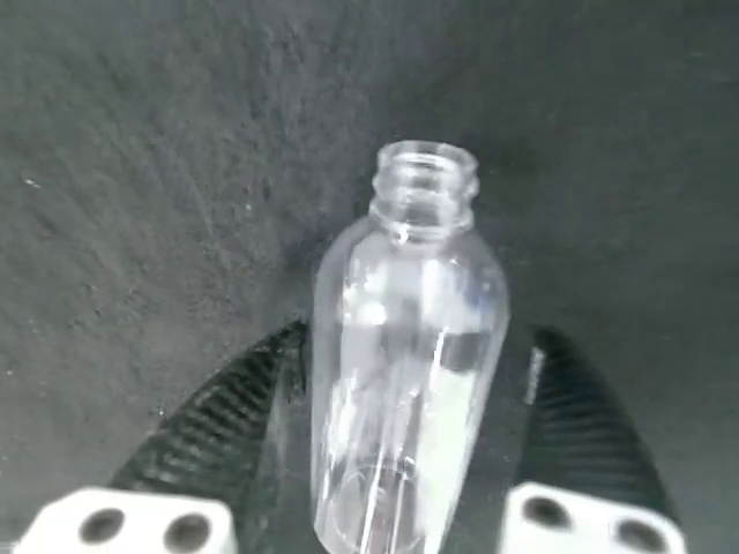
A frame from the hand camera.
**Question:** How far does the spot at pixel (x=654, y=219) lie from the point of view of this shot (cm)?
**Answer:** Maybe 12.2 centimetres.

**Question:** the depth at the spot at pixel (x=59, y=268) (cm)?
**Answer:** Around 14.6 centimetres.

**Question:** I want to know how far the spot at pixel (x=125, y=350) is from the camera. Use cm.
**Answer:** Somewhere near 16.0 centimetres.

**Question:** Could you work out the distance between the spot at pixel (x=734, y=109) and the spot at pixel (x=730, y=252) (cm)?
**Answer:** Approximately 3.5 centimetres.

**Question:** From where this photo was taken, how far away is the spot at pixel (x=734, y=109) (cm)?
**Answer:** That's 10.8 centimetres.

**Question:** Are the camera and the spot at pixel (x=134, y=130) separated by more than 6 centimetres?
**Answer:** yes

